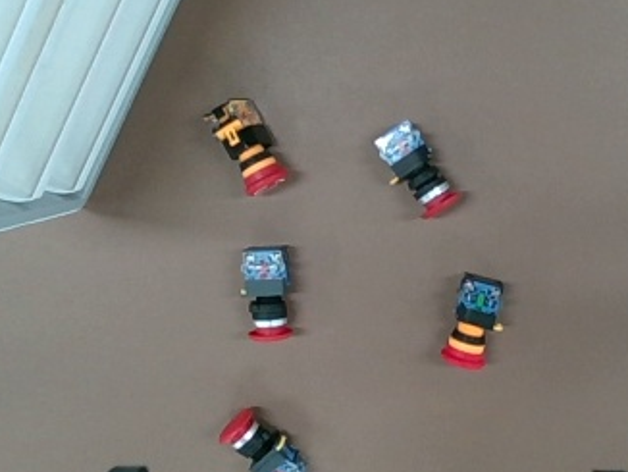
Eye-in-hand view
Is the red push-buttons at (264, 457) at less than 0.83 meters from the camera?
Answer:
Yes.
Please tell me the depth of the surface at (139, 357) as seen from the camera. Use metres. Round it.
Answer:
0.68
How far off is the surface at (571, 357) from whoever took this picture (metres)? Round it.
Answer:
0.62
Let me know the depth of the surface at (232, 212). Use metres. Round it.
Answer:
0.65
